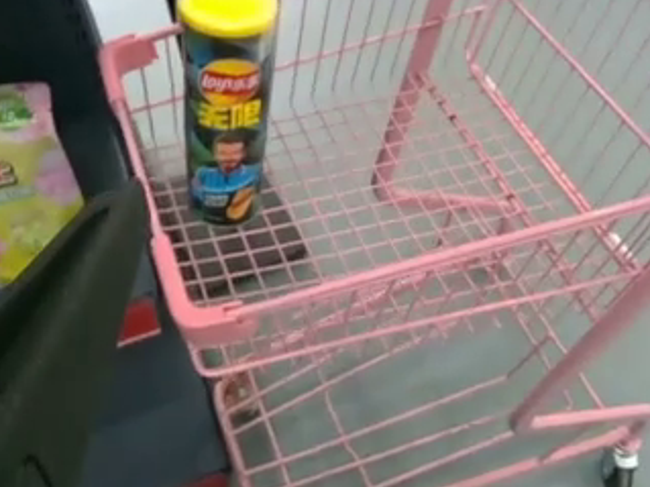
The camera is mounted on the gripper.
Query: Tell me how far into the scene the spot at pixel (x=168, y=449) sits, measured from the camera.
A. 142 cm
B. 70 cm
C. 100 cm
D. 203 cm
Result: C.
Query: The spot at pixel (x=74, y=39) nearer to the lens than the can at pixel (x=227, y=100)?
A. No
B. Yes
Result: A.
Query: What's the distance from my viewpoint to the spot at pixel (x=51, y=192)?
A. 62 cm
B. 37 cm
Result: A.
Query: From the camera, how far is the spot at pixel (x=367, y=414)?
A. 23 cm
B. 39 cm
C. 109 cm
D. 65 cm
Result: C.
Query: Give an estimate of the distance between the can at pixel (x=227, y=100) and the spot at pixel (x=367, y=414).
A. 138 cm
B. 72 cm
C. 501 cm
D. 262 cm
Result: B.
Query: i need the depth for the spot at pixel (x=78, y=27)
A. 35 cm
B. 75 cm
Result: B.
Query: I need to know which of the spot at pixel (x=424, y=386) and the spot at pixel (x=575, y=9) is farther from the camera.
A. the spot at pixel (x=575, y=9)
B. the spot at pixel (x=424, y=386)
Result: A.
Query: What is the distance between the spot at pixel (x=74, y=39) and the spot at pixel (x=168, y=449), measured point to point?
A. 59 cm
B. 89 cm
Result: A.
